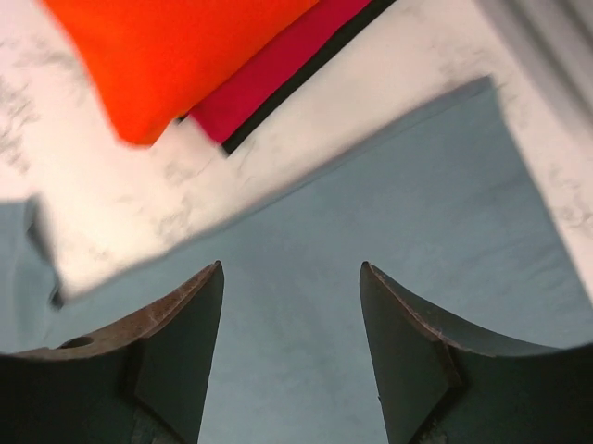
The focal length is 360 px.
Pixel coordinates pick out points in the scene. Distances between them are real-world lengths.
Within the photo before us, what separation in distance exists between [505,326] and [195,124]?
0.882 feet

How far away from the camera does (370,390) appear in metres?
0.27

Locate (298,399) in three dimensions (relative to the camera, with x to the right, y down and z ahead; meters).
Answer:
(0.003, 0.141, 0.288)

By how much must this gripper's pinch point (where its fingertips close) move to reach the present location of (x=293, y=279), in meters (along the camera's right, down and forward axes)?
(0.001, 0.023, 0.129)

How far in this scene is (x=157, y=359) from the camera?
79 mm

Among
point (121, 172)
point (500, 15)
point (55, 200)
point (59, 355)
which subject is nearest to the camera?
point (59, 355)

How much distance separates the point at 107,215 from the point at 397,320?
0.29m

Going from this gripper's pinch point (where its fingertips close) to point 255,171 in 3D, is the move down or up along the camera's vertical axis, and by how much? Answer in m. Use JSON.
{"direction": "up", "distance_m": 0.060}

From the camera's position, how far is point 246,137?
0.27 metres

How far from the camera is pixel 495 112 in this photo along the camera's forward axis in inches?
9.14

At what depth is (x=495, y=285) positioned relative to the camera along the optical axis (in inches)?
9.60

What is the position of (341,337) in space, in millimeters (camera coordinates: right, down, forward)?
(35, 87, 274)

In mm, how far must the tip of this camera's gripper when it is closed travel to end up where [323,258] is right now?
124

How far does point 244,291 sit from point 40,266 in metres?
0.20

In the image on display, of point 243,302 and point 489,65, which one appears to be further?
point 243,302

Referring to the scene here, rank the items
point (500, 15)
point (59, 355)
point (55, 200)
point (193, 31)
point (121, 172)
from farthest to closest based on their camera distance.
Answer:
point (55, 200) → point (121, 172) → point (500, 15) → point (193, 31) → point (59, 355)

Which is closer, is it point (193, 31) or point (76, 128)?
point (193, 31)

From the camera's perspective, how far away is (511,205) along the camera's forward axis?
0.24m

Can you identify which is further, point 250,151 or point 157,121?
point 250,151

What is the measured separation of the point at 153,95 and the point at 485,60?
0.700 feet

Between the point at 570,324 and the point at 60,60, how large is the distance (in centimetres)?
43.9

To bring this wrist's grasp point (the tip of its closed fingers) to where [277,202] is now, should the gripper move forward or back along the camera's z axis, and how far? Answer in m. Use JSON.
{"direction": "forward", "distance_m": 0.125}

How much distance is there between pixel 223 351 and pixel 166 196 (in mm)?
136

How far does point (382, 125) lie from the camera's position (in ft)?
0.82

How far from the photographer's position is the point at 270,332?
0.944 feet

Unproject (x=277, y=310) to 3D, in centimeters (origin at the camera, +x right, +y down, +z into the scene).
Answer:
(-1.4, 6.9, 28.4)

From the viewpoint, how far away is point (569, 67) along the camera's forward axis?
0.762ft
